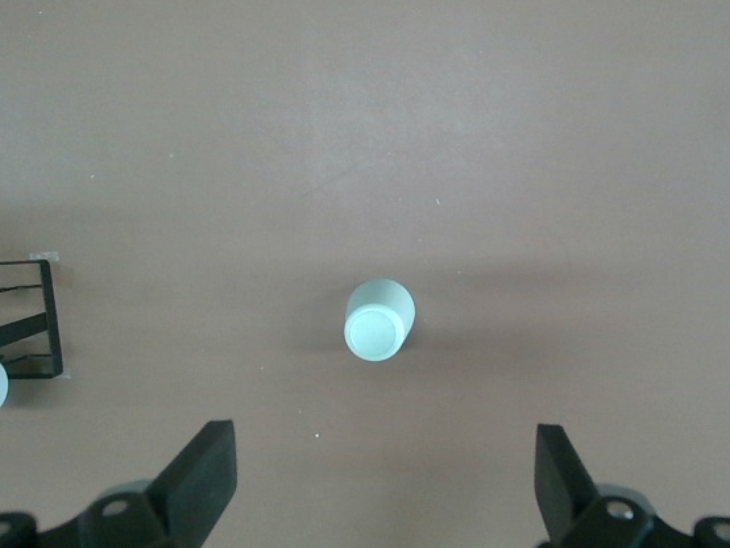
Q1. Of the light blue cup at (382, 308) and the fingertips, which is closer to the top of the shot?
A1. the light blue cup at (382, 308)

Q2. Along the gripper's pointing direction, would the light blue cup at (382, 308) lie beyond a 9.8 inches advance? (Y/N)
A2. Y

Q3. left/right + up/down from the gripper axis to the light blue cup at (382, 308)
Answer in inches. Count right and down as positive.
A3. (-1.0, 1.2)

